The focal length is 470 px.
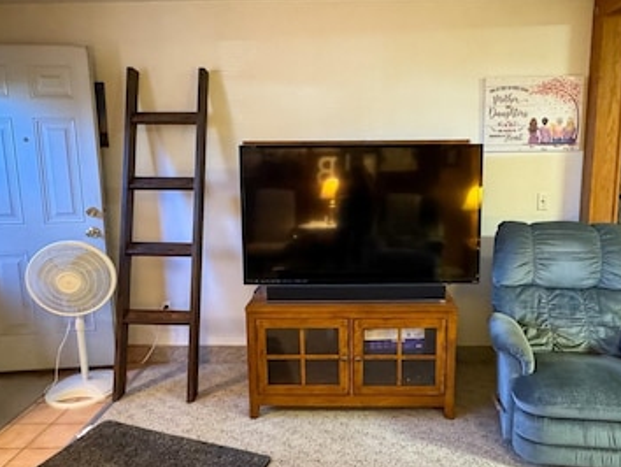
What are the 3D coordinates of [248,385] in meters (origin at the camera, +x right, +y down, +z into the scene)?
(-0.34, 0.86, 2.74)

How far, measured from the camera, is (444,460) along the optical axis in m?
2.13

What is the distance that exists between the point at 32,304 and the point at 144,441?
50.6 inches

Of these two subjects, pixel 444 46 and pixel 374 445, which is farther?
pixel 444 46

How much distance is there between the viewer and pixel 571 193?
110 inches

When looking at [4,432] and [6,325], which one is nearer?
[4,432]

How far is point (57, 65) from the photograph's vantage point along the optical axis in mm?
2863

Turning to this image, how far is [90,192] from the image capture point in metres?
2.98

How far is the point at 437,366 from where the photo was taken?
7.94ft

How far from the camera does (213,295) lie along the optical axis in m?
3.16

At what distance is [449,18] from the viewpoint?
2.67 meters

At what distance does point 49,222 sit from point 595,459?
3.18 meters

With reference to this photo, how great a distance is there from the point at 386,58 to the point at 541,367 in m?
1.91

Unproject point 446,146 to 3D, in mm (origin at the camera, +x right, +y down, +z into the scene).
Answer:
(734, -463, 2401)

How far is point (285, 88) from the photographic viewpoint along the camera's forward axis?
287 cm

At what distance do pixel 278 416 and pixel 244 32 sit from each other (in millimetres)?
2227

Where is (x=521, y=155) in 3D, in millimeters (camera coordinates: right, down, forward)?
(1325, -486, 2765)

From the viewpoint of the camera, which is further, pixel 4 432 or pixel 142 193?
pixel 142 193

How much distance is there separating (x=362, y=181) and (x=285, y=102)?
2.58 ft

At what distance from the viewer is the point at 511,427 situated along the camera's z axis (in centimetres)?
212

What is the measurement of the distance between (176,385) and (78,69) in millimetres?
1967
